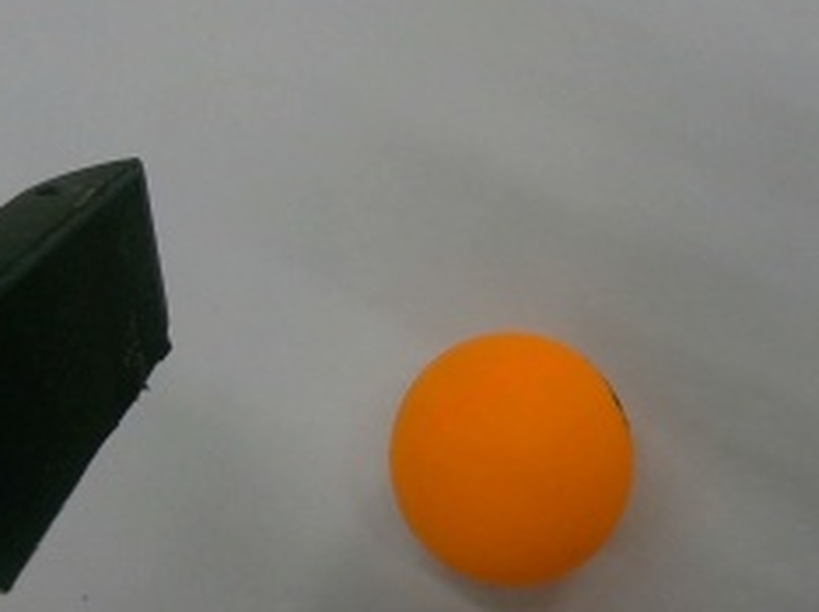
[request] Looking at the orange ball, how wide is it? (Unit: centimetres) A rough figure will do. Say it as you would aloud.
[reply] four centimetres
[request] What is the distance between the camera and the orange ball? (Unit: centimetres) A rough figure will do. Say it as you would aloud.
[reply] twelve centimetres
